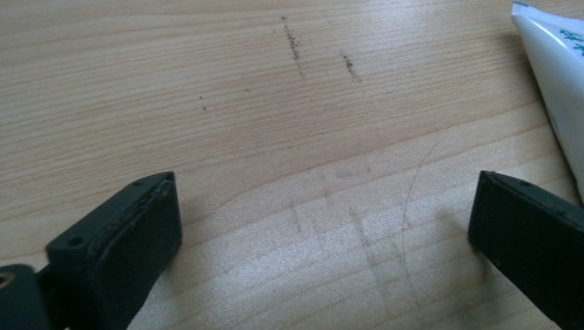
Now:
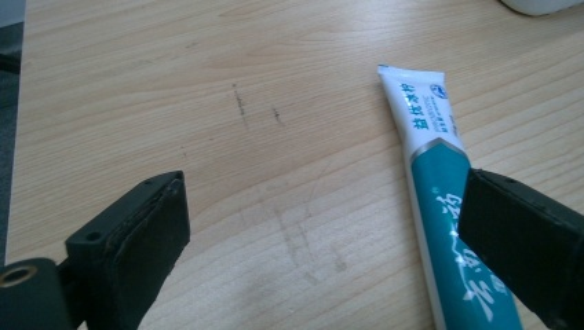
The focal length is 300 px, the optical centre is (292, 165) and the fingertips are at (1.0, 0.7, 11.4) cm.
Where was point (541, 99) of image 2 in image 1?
out of view
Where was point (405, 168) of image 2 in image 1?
[569, 161]
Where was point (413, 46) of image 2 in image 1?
out of view
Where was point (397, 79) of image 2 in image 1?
[549, 23]
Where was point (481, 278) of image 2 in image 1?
out of view
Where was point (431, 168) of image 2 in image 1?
out of view
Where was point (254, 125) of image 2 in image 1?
[314, 76]
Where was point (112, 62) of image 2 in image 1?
out of view
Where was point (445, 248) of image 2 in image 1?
out of view
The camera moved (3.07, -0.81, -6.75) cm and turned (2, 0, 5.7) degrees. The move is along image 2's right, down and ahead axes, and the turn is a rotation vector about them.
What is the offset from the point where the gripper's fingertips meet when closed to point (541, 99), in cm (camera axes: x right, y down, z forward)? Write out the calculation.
In image 1: out of view, so can't triangulate
Estimated depth ≈ 19.3 cm
Right of the camera ≈ 16.3 cm
Down from the camera ≈ -4.3 cm
From the fingertips = (right, down, depth) - fingertips = (16.3, -4.3, 19.3) - (1.0, 0.7, 11.4) = (15.3, -5.0, 7.9) cm
Between the fingers? no
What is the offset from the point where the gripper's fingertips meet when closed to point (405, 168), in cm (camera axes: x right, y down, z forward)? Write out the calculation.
In image 1: (569, 161)
Lens distortion: small
Without the rotation = (569, 161) rotated by (-2, 0, -5.7) degrees = (567, 144)
Shift in x = 567 - 405 = 162 px
Pixels from centre = 567 - 292 = 275 px
Depth = (focal length · move right - pixels from centre · move ahead) / shift = (300 · 3.07 - 275 · (-6.75)) / 162 = (921 - (-1856.25)) / 162 = 2777.25 / 162 = 17.1 cm
Right of the camera = (x - centre x) · depth / focal length = (405 - 292) · 17.1 / 300 = 6.4 cm
Down from the camera = (y - centre y) · depth / focal length = (168 - 165) · 17.1 / 300 = 0.2 cm
From the fingertips = (right, down, depth) - fingertips = (6.4, 0.2, 17.1) - (1.0, 0.7, 11.4) = (5.4, -0.5, 5.7) cm
Between the fingers? no
